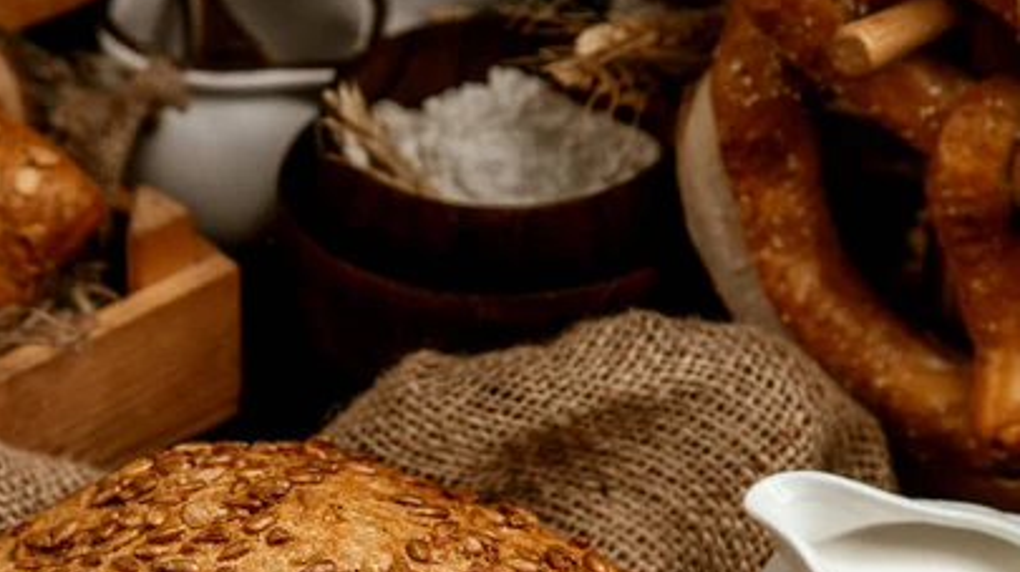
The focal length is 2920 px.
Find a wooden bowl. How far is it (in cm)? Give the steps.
Pixel: (416, 308)
Endpoints: (295, 268), (643, 298)
Apparent size = √((643 − 295)² + (298 − 268)²) = 349 px
Physical size ≈ 9.6 cm
Distance = focal length × physical size / apparent size = 2920 × 9.6 / 349 = 80.3 cm
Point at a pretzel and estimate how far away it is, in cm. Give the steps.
Pixel: (817, 253)
Endpoints: (721, 41), (938, 454)
Apparent size = √((938 − 721)² + (454 − 41)²) = 467 px
Physical size ≈ 12.2 cm
Distance = focal length × physical size / apparent size = 2920 × 12.2 / 467 = 76.3 cm
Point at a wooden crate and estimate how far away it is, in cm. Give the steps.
Pixel: (122, 356)
Endpoints: (3, 439), (238, 275)
Apparent size = √((238 − 3)² + (439 − 275)²) = 287 px
Physical size ≈ 8.1 cm
Distance = focal length × physical size / apparent size = 2920 × 8.1 / 287 = 82.4 cm
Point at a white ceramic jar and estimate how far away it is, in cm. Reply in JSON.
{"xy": [240, 102], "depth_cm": 86.8}
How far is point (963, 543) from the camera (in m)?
0.69
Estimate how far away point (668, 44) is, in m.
0.82
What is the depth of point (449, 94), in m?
0.85
